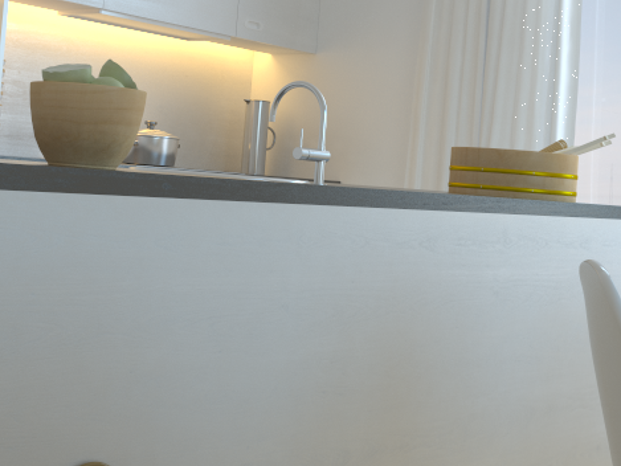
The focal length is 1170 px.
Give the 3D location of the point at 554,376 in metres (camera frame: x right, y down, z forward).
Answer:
(0.65, 0.38, 3.26)

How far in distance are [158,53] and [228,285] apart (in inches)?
131

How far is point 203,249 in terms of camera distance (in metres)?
2.07

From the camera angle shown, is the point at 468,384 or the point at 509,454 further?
the point at 509,454

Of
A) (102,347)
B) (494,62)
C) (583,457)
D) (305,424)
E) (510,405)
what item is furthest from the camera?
(494,62)

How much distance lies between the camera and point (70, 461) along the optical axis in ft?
6.14

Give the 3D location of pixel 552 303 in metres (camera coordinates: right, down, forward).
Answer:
(0.65, 0.19, 3.22)

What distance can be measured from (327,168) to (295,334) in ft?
10.7

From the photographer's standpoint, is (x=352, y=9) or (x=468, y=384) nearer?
(x=468, y=384)

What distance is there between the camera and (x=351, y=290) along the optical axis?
2.45 meters

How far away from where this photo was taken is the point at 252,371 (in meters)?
2.21

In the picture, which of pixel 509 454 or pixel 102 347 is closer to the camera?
pixel 102 347

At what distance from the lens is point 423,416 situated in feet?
8.94

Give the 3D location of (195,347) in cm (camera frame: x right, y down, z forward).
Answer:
(-20, 20, 208)

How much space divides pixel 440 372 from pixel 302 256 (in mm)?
622

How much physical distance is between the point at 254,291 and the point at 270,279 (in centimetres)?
5

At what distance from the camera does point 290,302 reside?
2291 mm

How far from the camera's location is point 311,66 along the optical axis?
5.61 m

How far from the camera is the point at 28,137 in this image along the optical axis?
4.73m

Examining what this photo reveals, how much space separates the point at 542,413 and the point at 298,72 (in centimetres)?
282

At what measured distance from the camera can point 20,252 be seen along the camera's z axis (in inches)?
68.6

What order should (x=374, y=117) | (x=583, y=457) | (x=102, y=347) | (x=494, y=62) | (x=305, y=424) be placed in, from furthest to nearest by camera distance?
(x=374, y=117), (x=494, y=62), (x=583, y=457), (x=305, y=424), (x=102, y=347)

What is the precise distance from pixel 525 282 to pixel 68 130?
1.51 m
